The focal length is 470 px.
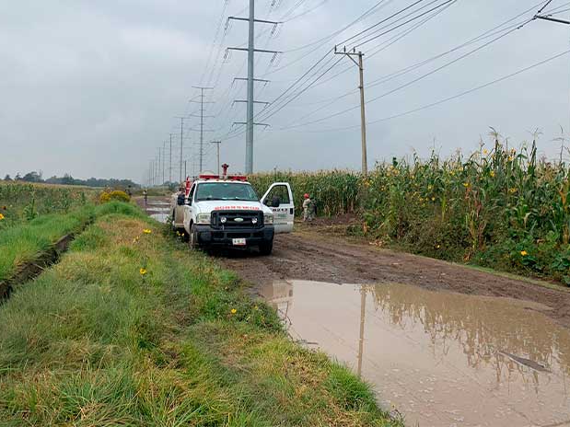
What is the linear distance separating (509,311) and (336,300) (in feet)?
8.11

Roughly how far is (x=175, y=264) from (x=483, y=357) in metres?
5.69

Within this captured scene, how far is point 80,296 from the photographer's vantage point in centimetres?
481

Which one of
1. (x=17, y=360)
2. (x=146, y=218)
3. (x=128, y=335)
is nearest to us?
(x=17, y=360)

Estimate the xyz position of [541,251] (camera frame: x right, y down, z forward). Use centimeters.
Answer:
(526, 78, 987)

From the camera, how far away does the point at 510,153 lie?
11.8 metres

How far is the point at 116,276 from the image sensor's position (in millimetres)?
6321

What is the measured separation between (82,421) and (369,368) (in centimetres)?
282

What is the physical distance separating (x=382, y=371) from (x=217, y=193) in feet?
29.7

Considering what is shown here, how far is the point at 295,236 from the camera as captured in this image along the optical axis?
17.5m

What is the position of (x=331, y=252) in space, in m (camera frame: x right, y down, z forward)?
(1.27, 1.06, 12.89)

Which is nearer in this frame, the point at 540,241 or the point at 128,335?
the point at 128,335

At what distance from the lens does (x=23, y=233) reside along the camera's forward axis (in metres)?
8.32

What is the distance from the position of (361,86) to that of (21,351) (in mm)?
23967

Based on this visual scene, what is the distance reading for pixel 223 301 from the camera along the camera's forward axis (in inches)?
247

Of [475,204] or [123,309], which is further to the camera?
[475,204]

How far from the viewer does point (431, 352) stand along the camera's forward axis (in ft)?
16.8

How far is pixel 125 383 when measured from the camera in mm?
3039

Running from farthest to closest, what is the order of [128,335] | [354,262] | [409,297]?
[354,262]
[409,297]
[128,335]

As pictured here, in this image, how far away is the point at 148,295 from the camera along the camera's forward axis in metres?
5.86

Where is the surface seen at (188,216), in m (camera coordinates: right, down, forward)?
(-2.60, 0.09, 12.68)

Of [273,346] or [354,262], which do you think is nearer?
[273,346]

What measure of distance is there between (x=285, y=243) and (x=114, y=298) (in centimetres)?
1024
